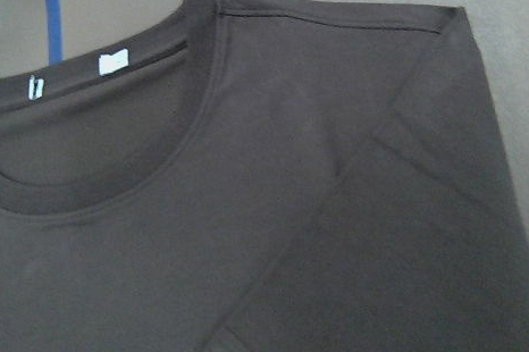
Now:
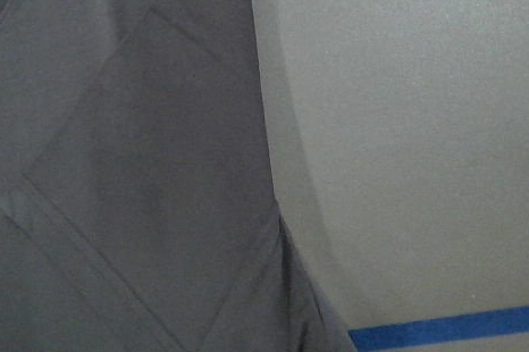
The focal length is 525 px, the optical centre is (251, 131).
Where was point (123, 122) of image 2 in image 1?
[350, 268]
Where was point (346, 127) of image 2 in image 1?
out of view
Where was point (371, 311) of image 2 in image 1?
out of view
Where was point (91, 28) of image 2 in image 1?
[298, 158]
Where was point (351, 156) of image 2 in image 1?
out of view
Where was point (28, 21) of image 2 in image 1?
[219, 147]
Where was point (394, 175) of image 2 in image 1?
out of view
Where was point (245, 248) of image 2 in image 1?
out of view
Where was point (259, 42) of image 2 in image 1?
[514, 180]
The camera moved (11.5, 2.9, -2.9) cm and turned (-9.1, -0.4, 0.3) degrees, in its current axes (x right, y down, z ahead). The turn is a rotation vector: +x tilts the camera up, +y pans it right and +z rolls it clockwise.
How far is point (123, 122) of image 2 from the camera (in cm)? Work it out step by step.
In image 1: (350, 268)
Lens distortion: small
Without the rotation = (350, 268) rotated by (9.1, 0.4, -0.3) degrees = (351, 181)
Parallax in x = 351 - 123 = 228 px
Pixels from centre = 351 - 251 = 100 px
Depth = (focal length · move right - pixels from centre · move ahead) / parallax = (525 · 11.5 - 100 · (-2.9)) / 228 = (6037.5 - (-290)) / 228 = 6327.5 / 228 = 27.8 cm
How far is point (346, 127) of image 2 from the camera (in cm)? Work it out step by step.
In image 1: out of view, so can't triangulate
Depth by eye ≈ 24.3 cm
